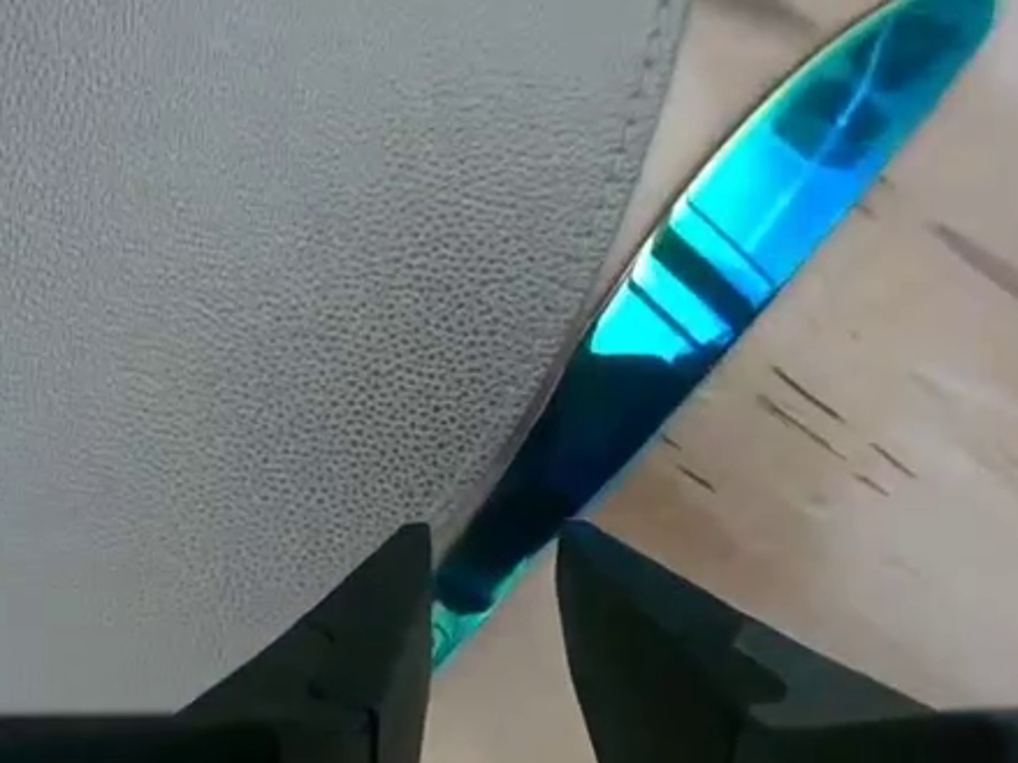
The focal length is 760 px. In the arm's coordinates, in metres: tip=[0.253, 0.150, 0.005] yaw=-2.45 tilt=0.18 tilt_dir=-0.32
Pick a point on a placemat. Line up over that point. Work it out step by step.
Placemat: at (91, 300)
Spot straight below the gripper: (490, 521)
Error right in the picture ≈ -0.065 m
Error up in the picture ≈ 0.034 m
Picture right, in the arm's axes = (cos(yaw), sin(yaw)) = (cos(-2.45), sin(-2.45)) = (-0.770, -0.638)
Picture up, in the arm's axes = (-sin(yaw), cos(yaw)) = (0.638, -0.770)
Move = error right × picture right + error up × picture up = -0.065 × (-0.770, -0.638) + 0.034 × (0.638, -0.770) = (0.072, 0.015) m
Target = tip + move = (0.253, 0.150) + (0.072, 0.015) = (0.325, 0.165) m
Length of the move = √(0.072² + 0.015²) = 0.074 m
Lined up to begin with (within 0.02 m)? 0.074 ≥ 0.02, so no
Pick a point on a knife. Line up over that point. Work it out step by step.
Knife: at (720, 274)
Spot straight below the gripper: (490, 521)
Error right in the picture ≈ 0.033 m
Error up in the picture ≈ 0.039 m
Picture right, in the arm's axes = (cos(yaw), sin(yaw)) = (cos(-2.45), sin(-2.45)) = (-0.770, -0.638)
Picture up, in the arm's axes = (-sin(yaw), cos(yaw)) = (0.638, -0.770)
Move = error right × picture right + error up × picture up = 0.033 × (-0.770, -0.638) + 0.039 × (0.638, -0.770) = (-0.001, -0.051) m
Target = tip + move = (0.253, 0.150) + (-0.001, -0.051) = (0.252, 0.099) m
Length of the move = √((-0.001)² + (-0.051)²) = 0.051 m
Lined up to begin with (within 0.02 m)? 0.051 ≥ 0.02, so no
